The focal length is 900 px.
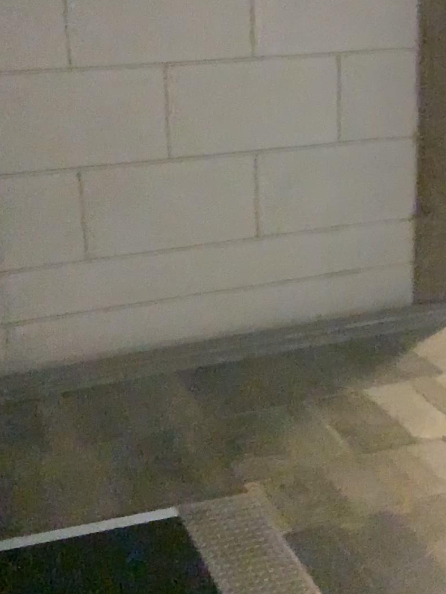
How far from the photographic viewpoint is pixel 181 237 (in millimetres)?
3909

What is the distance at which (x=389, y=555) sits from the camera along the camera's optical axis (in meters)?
2.58

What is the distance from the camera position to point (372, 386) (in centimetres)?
362

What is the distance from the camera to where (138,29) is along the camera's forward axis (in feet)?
11.7

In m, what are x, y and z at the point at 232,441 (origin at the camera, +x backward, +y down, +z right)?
(-3.25, 0.51, 0.03)

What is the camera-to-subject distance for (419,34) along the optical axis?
13.0ft

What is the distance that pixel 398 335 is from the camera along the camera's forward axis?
160 inches

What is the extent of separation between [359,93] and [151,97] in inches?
37.7

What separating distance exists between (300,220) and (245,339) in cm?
59

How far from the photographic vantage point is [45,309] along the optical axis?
12.5ft

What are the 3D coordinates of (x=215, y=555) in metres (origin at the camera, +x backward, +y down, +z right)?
(-2.60, 0.72, -0.02)

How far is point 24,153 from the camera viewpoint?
357cm

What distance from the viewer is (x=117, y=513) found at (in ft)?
9.25

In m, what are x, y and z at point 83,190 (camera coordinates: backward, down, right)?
(-3.70, -0.44, -0.57)
